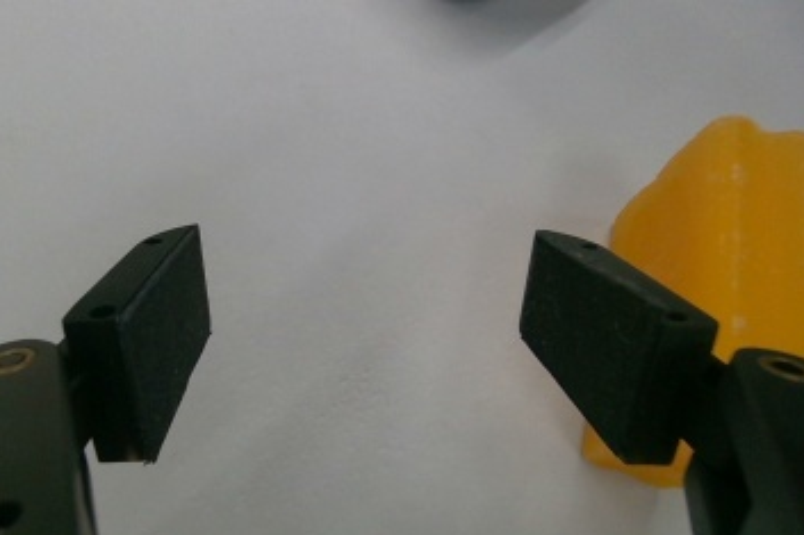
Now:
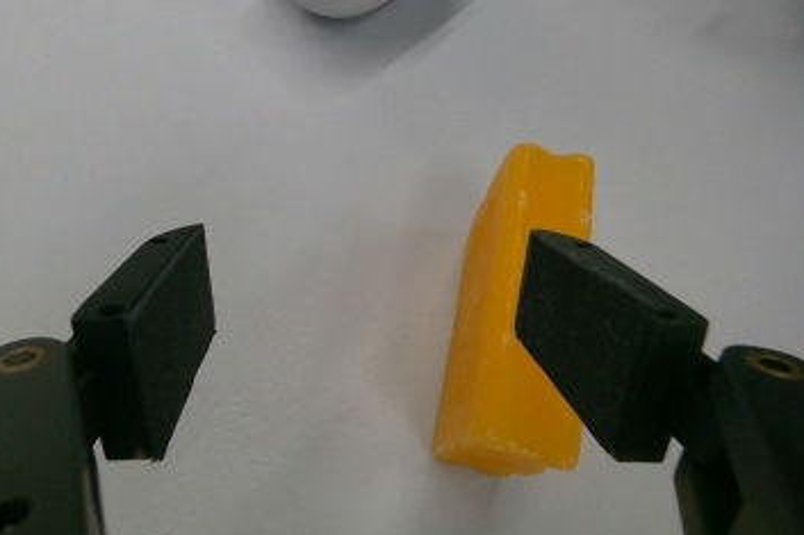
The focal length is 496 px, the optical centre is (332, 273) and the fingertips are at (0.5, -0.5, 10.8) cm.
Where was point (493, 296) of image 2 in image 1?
[702, 276]
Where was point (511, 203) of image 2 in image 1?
[721, 177]
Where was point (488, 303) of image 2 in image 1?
[697, 284]
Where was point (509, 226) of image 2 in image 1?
[720, 201]
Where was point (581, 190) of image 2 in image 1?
out of view
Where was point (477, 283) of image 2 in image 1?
[657, 267]
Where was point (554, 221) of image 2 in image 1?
[772, 201]
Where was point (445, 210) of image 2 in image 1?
[586, 196]
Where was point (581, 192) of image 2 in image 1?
out of view
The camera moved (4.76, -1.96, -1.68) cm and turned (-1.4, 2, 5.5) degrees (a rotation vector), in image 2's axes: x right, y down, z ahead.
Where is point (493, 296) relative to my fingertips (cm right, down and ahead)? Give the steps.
Same point in image 1: (702, 276)
Lens distortion: small
With the camera's turn undone = (702, 276) rotated by (1.4, -2, -5.5) degrees = (674, 230)
Disparity in x = 674 - 493 = 181 px
Pixels from centre = 674 - 332 = 342 px
Depth = (focal length × move right - pixels from centre × move ahead) / disparity = (496 × 4.76 - 342 × (-1.68)) / 181 = (2360.96 - (-574.56)) / 181 = 2935.52 / 181 = 16.2 cm
Right of the camera = (x - centre x) × depth / focal length = (493 - 332) × 16.2 / 496 = 5.3 cm
Down from the camera = (y - centre y) × depth / focal length = (296 - 273) × 16.2 / 496 = 0.8 cm
Offset = (right, down, depth) - fingertips = (5.3, 0.8, 16.2) - (0.5, -0.5, 10.8) = (4.8, 1.3, 5.4) cm
Between the fingers? no
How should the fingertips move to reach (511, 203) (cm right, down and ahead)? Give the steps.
Same point in image 1: (721, 177)
Lens distortion: small
With the camera's turn undone = (721, 177) rotated by (1.4, -2, -5.5) degrees = (685, 132)
Disparity in x = 685 - 511 = 174 px
Pixels from centre = 685 - 332 = 353 px
Depth = (focal length × move right - pixels from centre × move ahead) / disparity = (496 × 4.76 - 353 × (-1.68)) / 174 = (2360.96 - (-593.04)) / 174 = 2954 / 174 = 17.0 cm
Right of the camera = (x - centre x) × depth / focal length = (511 - 332) × 17.0 / 496 = 6.1 cm
Down from the camera = (y - centre y) × depth / focal length = (203 - 273) × 17.0 / 496 = -2.4 cm
Offset = (right, down, depth) - fingertips = (6.1, -2.4, 17.0) - (0.5, -0.5, 10.8) = (5.6, -1.9, 6.2) cm
Between the fingers? no
